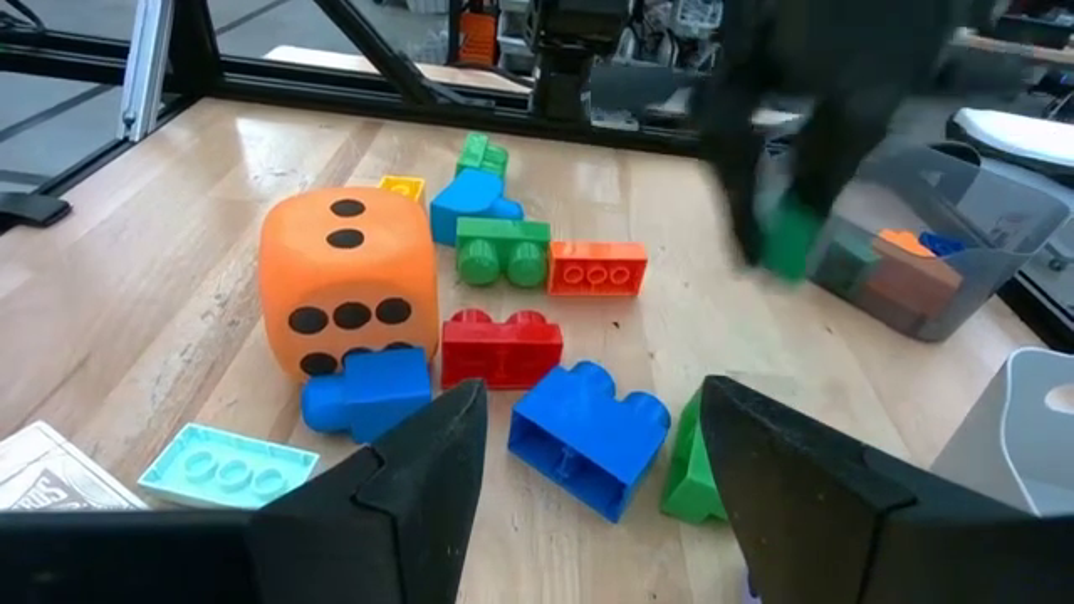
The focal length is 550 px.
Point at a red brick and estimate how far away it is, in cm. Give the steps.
Position in the image: (500, 349)
Opposite edges: (442, 349), (561, 349)
Span in pixels = 561 - 442 = 119 px
Physical span ≈ 6.2 cm
Distance = focal length * physical span / span in pixels = 550 * 6.2 / 119 = 28.7 cm
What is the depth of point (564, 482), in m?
0.26
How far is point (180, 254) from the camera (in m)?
0.35
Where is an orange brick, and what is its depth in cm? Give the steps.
Position in the image: (598, 267)
Opposite edges: (550, 267), (645, 270)
Span in pixels = sqrt((645 - 550)^2 + (270 - 267)^2) = 95 px
Physical span ≈ 6.6 cm
Distance = focal length * physical span / span in pixels = 550 * 6.6 / 95 = 38.2 cm
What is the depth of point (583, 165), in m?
0.53
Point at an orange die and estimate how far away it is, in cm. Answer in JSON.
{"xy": [344, 275], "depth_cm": 24.1}
